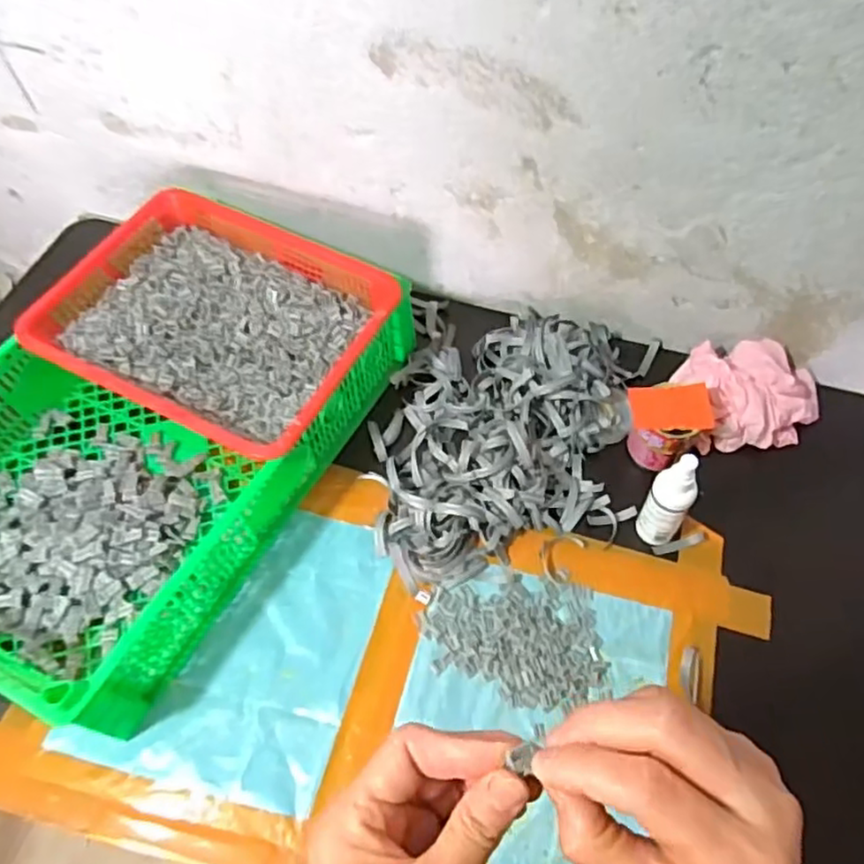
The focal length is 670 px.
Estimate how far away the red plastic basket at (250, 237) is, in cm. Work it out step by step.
Endpoints: (13, 329), (404, 292)
Real span ≈ 40.0 cm
Span in pixels = √((404 − 13)² + (329 − 292)²) = 393 px
Distance = focal length × real span ÷ span in pixels = 670 × 40.0 ÷ 393 = 68.2 cm
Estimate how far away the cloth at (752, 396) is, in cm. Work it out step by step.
Endpoints: (669, 382), (815, 382)
Real span ≈ 15.9 cm
Span in pixels = 815 − 669 = 146 px
Distance = focal length × real span ÷ span in pixels = 670 × 15.9 ÷ 146 = 73.0 cm
